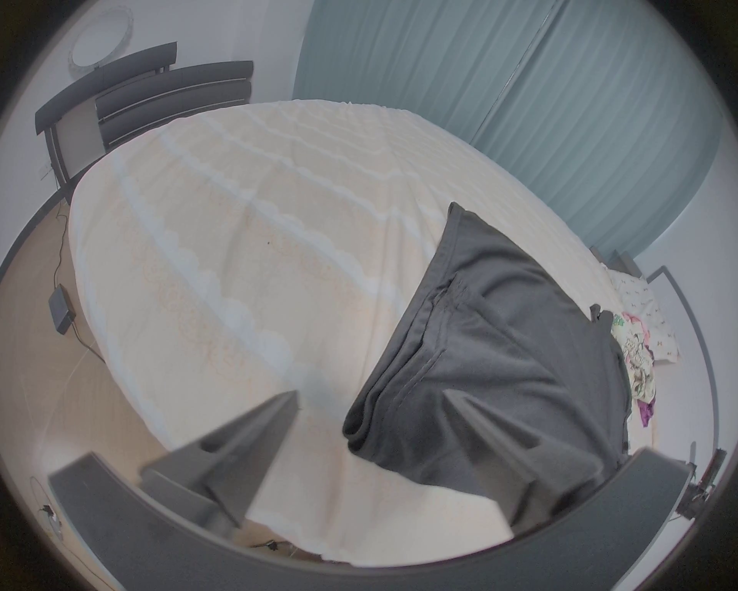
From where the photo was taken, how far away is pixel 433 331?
12.6 centimetres

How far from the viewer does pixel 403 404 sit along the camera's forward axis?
3.77 inches

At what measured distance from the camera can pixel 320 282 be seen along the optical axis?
12.7 centimetres

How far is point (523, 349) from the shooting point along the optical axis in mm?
142

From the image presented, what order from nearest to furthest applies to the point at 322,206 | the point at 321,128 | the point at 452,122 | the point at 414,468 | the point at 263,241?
1. the point at 414,468
2. the point at 263,241
3. the point at 322,206
4. the point at 321,128
5. the point at 452,122

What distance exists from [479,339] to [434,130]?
0.981 metres

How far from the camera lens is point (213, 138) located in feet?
0.614

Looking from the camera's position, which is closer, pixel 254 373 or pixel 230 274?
pixel 254 373

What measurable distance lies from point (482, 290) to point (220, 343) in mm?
200

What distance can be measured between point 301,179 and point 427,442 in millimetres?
243

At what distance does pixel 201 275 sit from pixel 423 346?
14.5 centimetres

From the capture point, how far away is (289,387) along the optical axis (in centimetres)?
9.1

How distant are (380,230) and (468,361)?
0.128m

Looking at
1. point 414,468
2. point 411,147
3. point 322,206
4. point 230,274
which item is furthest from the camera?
point 411,147

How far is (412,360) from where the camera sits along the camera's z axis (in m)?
0.110

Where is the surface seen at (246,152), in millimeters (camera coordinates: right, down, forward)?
(-149, -176, 190)

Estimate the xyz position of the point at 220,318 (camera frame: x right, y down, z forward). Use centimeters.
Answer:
(-8.2, 1.3, 9.5)

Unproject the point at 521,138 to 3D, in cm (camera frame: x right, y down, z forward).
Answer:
(101.7, -103.7, 88.8)

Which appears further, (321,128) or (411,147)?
(411,147)

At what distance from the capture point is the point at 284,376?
9.2 cm

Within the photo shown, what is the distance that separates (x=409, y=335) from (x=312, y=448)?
81mm

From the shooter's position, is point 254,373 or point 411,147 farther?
point 411,147

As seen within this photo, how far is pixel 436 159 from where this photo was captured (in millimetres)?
390
